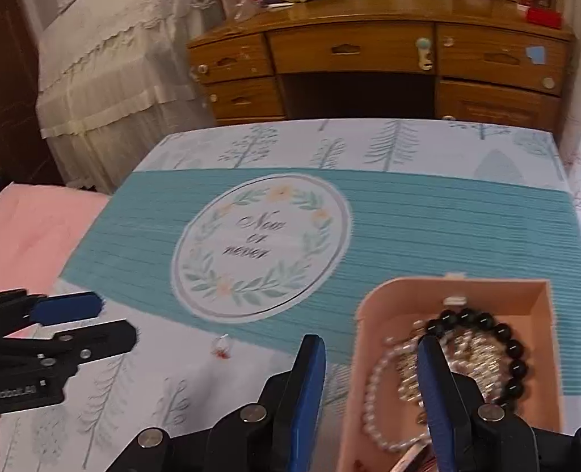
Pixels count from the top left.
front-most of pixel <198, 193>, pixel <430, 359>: pixel <430, 359>
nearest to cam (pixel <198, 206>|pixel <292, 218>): pixel <292, 218>
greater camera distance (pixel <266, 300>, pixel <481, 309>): pixel <266, 300>
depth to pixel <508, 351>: 7.8 inches
